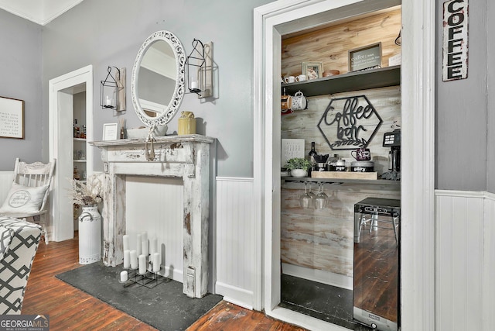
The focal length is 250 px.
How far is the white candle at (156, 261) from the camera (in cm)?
221.5
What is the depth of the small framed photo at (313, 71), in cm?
231.4
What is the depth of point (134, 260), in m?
2.219
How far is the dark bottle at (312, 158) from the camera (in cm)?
233.8
